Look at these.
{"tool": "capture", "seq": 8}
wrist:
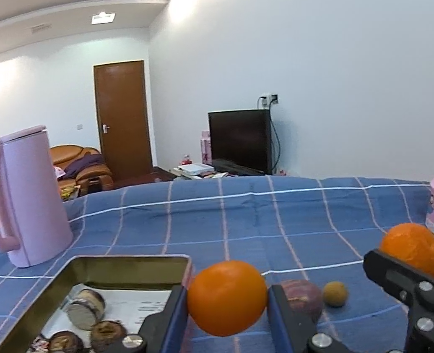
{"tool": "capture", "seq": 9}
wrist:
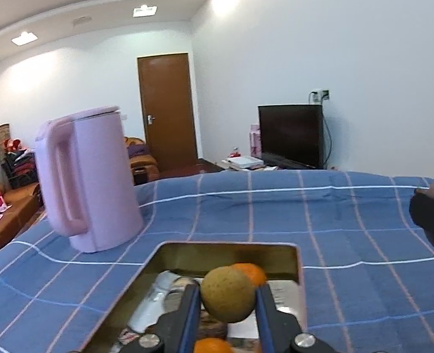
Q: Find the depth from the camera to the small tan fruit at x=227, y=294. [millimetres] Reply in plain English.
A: Looks like 101 mm.
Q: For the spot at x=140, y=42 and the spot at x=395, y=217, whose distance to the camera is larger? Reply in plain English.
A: That would be the spot at x=140, y=42.
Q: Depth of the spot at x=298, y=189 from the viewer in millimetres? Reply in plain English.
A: Its depth is about 412 mm.
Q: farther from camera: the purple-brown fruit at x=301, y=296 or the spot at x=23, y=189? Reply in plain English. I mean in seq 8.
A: That would be the spot at x=23, y=189.
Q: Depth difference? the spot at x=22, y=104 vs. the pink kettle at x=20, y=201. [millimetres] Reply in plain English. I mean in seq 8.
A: About 2806 mm.
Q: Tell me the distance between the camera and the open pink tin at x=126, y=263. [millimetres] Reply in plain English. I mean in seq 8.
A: Maybe 253 mm.
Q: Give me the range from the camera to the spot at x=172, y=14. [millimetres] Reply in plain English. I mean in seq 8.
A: 2999 mm or so.
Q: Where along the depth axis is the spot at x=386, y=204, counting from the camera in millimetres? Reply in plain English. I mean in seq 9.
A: I'd estimate 367 mm.
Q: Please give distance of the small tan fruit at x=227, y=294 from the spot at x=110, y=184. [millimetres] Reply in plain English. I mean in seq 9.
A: Just about 308 mm.
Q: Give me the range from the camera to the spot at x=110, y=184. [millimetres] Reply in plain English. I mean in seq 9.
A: Close to 359 mm.
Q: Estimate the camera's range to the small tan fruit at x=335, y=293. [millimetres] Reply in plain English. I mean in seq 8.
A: Looks like 209 mm.
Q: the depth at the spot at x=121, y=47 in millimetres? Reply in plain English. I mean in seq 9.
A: The depth is 3728 mm.
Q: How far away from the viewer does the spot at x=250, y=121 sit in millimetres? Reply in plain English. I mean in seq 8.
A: Approximately 1750 mm.
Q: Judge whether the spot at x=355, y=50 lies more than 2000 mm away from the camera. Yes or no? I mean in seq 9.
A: No
